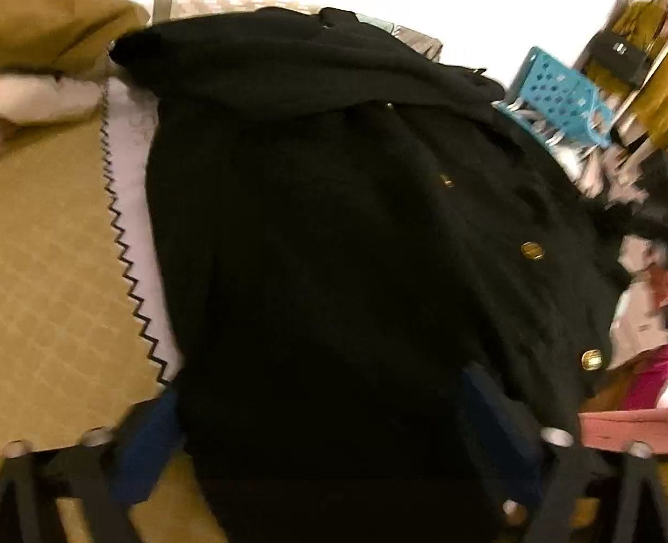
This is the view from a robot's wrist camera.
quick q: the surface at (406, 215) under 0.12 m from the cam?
no
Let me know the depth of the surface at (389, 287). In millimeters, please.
Somewhere near 135 mm.
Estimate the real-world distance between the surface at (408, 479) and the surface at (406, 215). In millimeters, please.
I get 113 mm.
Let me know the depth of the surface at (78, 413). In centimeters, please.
Estimated at 8.4 cm.
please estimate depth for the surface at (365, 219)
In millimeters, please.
Somewhere near 148 mm.
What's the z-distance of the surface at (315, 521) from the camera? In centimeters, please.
About 8.1 cm.
